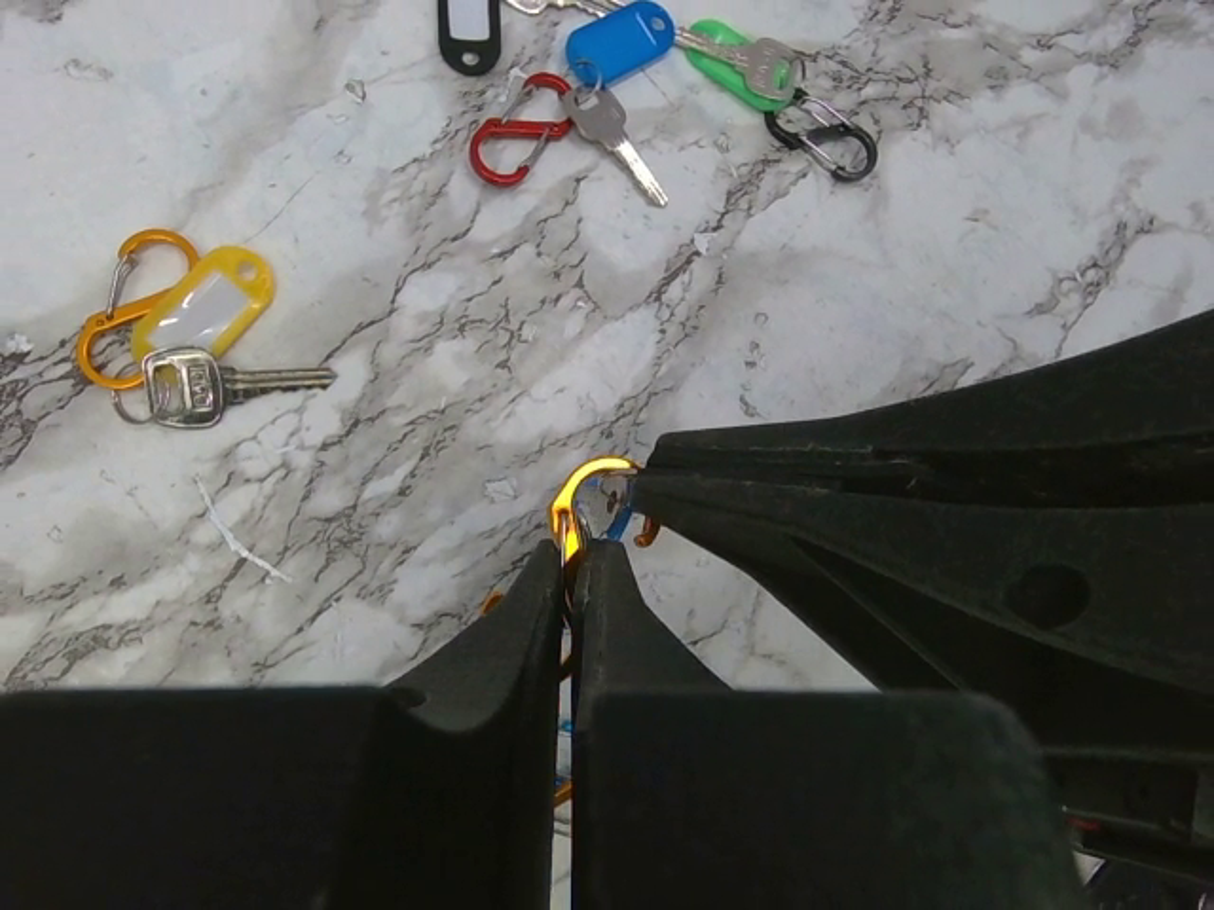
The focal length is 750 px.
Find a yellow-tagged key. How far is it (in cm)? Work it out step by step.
Position in the image: (224, 292)
Opposite edges: (170, 348), (260, 258)
Size in the image = sqrt((260 - 170)**2 + (348 - 258)**2) = 127 px
True size ~ 3.9 cm
Depth = focal length * true size / size in the image = 750 * 3.9 / 127 = 23.0 cm
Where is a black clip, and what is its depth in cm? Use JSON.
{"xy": [837, 127], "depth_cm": 30.1}
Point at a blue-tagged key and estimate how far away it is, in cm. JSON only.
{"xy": [617, 46], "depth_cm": 27.6}
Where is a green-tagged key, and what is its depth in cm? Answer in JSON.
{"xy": [717, 33], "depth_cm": 29.3}
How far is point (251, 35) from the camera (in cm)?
24.4
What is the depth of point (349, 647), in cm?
23.4
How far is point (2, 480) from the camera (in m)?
0.211
